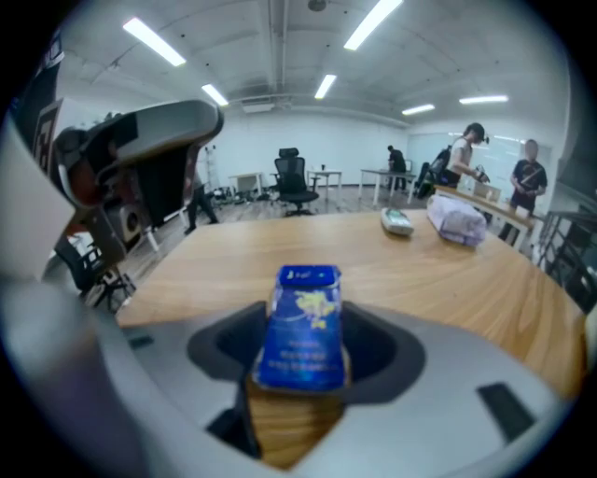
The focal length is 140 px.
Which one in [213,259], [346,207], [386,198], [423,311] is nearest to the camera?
[423,311]

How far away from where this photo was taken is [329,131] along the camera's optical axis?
4209mm

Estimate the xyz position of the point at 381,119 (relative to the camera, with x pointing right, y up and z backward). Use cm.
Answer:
(296.5, 436.3, -404.7)

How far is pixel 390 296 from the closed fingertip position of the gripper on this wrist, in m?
0.106

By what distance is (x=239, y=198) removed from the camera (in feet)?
12.114

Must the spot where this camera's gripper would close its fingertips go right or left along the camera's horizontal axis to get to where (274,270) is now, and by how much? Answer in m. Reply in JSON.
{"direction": "left", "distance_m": 0.031}

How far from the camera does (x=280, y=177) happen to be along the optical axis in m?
2.117

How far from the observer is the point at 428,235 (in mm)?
234

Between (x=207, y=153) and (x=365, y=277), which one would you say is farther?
(x=207, y=153)

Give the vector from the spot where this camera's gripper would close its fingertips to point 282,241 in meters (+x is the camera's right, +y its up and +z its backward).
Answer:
(-0.030, 0.040, -0.137)

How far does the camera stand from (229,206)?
11.244 ft

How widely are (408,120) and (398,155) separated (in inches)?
80.71

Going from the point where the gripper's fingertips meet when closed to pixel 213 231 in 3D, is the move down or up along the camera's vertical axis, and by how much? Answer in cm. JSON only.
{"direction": "up", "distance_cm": 5.7}

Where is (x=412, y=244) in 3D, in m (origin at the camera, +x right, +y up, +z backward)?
(0.196, -0.018, -0.214)

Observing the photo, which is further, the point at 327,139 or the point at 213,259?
the point at 327,139

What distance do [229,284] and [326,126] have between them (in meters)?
5.588

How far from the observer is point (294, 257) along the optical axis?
0.203 meters

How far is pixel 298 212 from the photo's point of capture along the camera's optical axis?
2.213 meters

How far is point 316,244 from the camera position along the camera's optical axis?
0.757 ft

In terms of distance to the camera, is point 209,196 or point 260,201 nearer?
point 209,196

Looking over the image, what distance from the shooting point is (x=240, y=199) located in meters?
3.656

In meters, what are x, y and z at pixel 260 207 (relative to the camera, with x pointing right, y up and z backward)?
(-0.993, 0.612, -3.135)

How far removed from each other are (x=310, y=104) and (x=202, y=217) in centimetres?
457.8

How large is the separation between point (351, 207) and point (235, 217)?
241.0 centimetres

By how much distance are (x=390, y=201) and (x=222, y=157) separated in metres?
5.542

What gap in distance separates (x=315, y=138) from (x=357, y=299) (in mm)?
5353

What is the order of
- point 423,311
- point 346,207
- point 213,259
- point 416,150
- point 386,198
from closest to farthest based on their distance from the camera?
point 423,311 < point 213,259 < point 346,207 < point 386,198 < point 416,150
